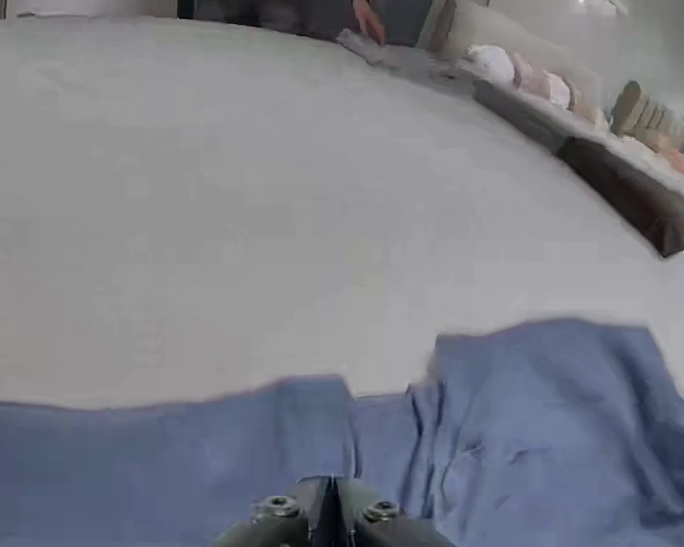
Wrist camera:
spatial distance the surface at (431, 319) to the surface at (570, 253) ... 26.3cm
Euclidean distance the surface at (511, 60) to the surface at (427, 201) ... 270.1cm
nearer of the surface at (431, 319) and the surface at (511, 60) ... the surface at (431, 319)
